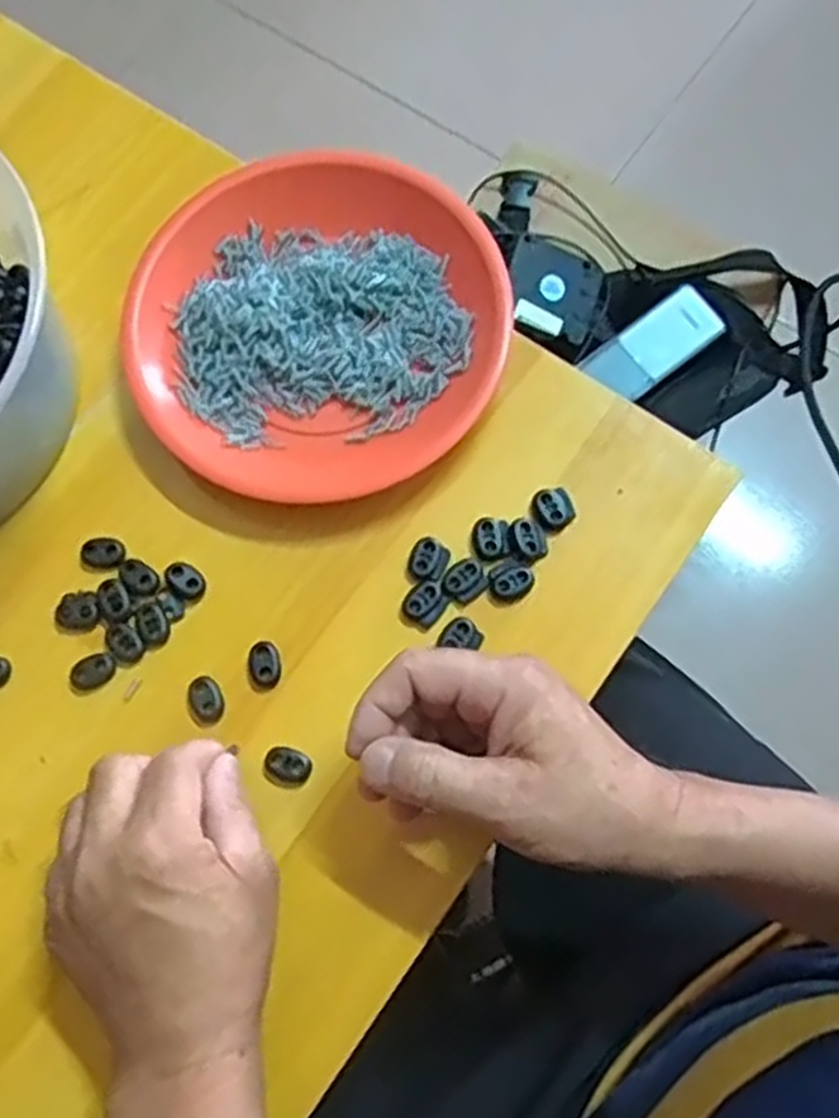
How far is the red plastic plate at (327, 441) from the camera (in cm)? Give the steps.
Endpoints: (121, 326), (512, 326)
True size ≈ 20.1 cm
Size in pixels = 512 - 121 = 391 px
Focal length ≈ 930 px
Distance from the camera = focal length · true size / size in pixels = 930 · 20.1 / 391 = 47.8 cm
